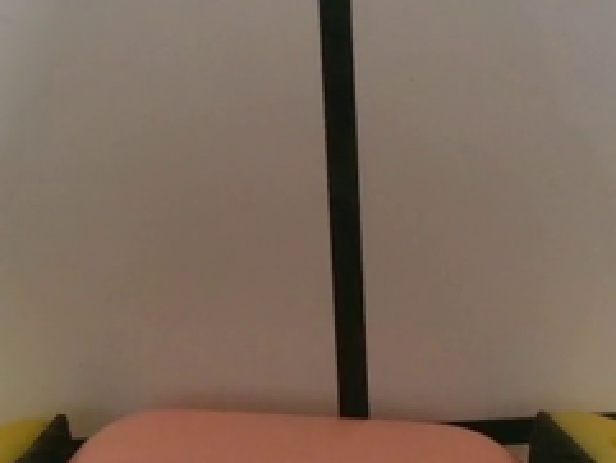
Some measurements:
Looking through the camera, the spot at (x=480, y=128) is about 9cm away.
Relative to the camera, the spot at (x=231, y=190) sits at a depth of 9cm.
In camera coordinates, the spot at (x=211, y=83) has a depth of 9cm.
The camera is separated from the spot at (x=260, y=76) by 9cm.
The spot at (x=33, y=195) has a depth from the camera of 9cm.
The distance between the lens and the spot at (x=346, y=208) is 9cm.
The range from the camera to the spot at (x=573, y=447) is 8cm.
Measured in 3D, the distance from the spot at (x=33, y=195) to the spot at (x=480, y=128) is 6cm.
